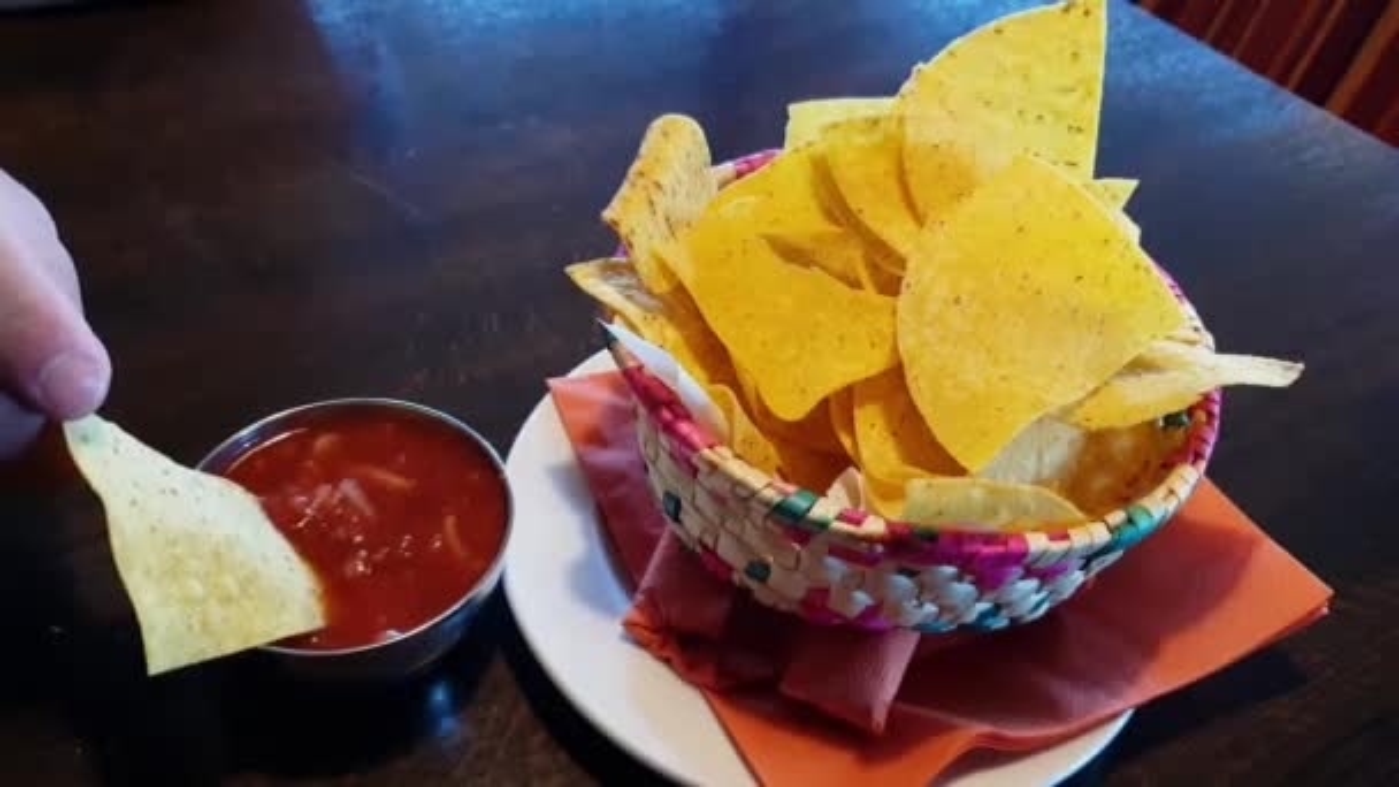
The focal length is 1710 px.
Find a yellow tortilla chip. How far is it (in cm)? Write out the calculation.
Position in the image: (1022, 309)
Edge pixels: (928, 424), (1103, 210)
Span in pixels = sqrt((1103 - 928)^2 + (424 - 210)^2) = 276 px
Real span: about 8.0 cm
Distance = focal length * real span / span in pixels = 1710 * 8.0 / 276 = 49.6 cm
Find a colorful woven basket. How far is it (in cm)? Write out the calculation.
Position in the image: (868, 544)
Edge pixels: (656, 498), (1153, 530)
Span in pixels = sqrt((1153 - 656)^2 + (530 - 498)^2) = 498 px
Real span: about 13.8 cm
Distance = focal length * real span / span in pixels = 1710 * 13.8 / 498 = 47.4 cm
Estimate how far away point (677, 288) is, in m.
0.527
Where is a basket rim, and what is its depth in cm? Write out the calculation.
Position in the image: (914, 532)
Edge pixels: (638, 403), (1190, 491)
Span in pixels = sqrt((1190 - 638)^2 + (491 - 403)^2) = 559 px
Real span: about 15.6 cm
Distance = focal length * real span / span in pixels = 1710 * 15.6 / 559 = 47.7 cm
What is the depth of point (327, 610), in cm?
49.1
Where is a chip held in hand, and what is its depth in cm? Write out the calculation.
Position in the image: (192, 553)
Edge pixels: (70, 422), (274, 638)
Span in pixels = sqrt((274 - 70)^2 + (638 - 422)^2) = 297 px
Real span: about 8.1 cm
Distance = focal length * real span / span in pixels = 1710 * 8.1 / 297 = 46.6 cm
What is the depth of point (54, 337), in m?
0.458
